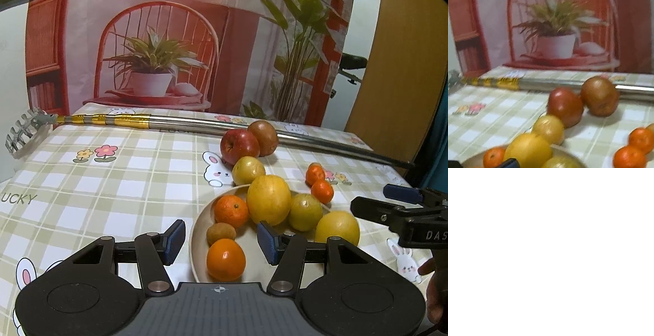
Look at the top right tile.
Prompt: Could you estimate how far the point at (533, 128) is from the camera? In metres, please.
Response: around 0.307 metres

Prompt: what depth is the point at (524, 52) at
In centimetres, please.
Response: around 86.3 centimetres

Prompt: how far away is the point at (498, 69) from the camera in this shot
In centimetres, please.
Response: around 74.9 centimetres

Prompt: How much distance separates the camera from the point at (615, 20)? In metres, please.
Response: around 0.681 metres

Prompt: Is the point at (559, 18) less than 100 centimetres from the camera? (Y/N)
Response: Y

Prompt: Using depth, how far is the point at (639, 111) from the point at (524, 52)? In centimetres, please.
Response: around 58.9 centimetres

